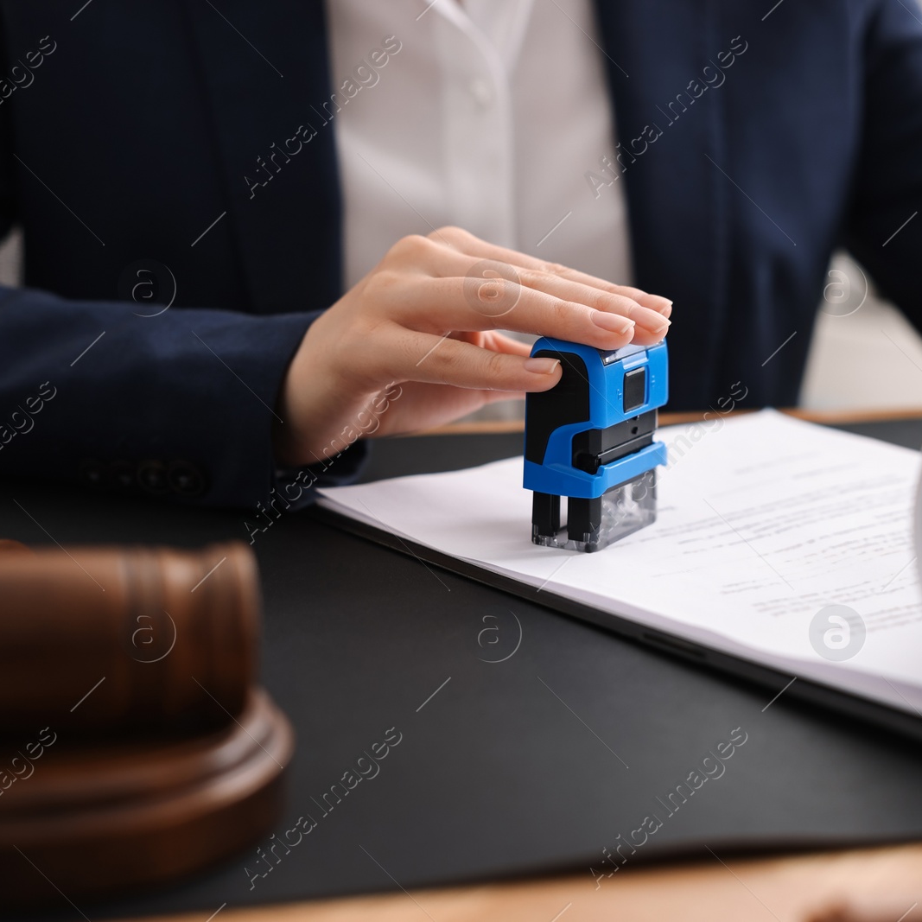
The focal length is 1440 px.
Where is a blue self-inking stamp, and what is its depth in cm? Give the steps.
Location: (594, 442)
Edges: (577, 548), (610, 354)
Apparent size = √((610 − 577)² + (548 − 354)²) = 197 px
Real size ≈ 7.5 cm
Depth = focal length × real size / apparent size = 1440 × 7.5 / 197 = 54.8 cm
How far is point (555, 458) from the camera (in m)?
0.550
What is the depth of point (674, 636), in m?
0.490
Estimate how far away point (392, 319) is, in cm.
60.2
